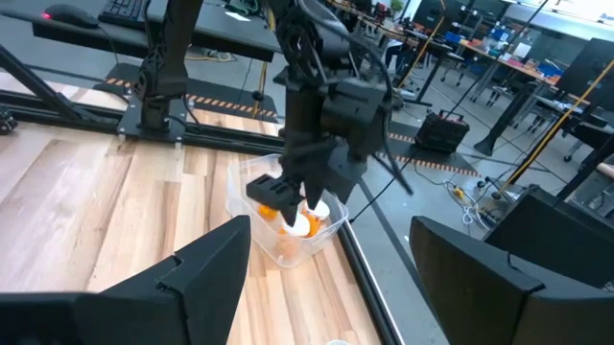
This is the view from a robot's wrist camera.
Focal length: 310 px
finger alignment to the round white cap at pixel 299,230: left 2 cm / down 20 cm
